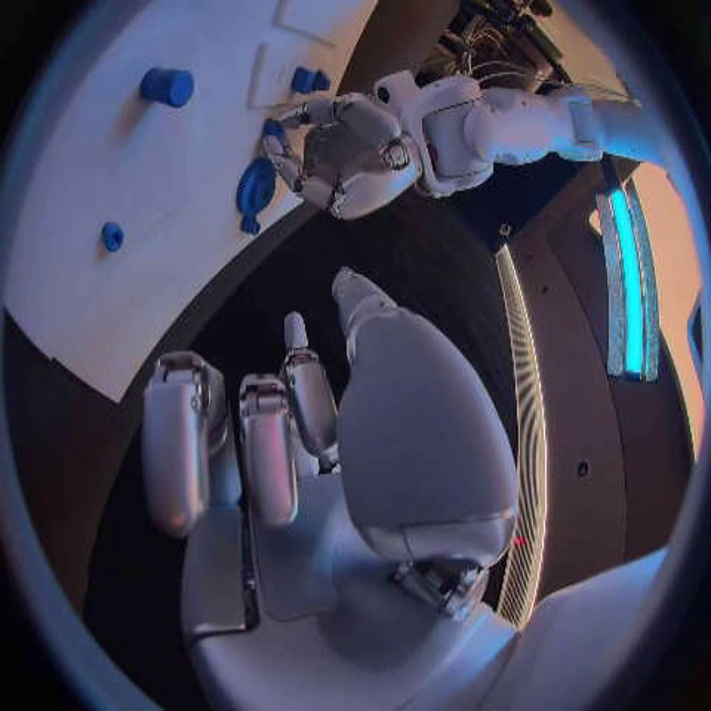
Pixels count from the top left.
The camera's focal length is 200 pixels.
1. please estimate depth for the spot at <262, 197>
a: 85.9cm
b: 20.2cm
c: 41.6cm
b
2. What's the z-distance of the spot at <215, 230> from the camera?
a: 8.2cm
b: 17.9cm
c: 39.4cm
b
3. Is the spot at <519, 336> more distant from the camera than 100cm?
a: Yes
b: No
a
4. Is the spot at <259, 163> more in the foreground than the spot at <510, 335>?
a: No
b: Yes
b
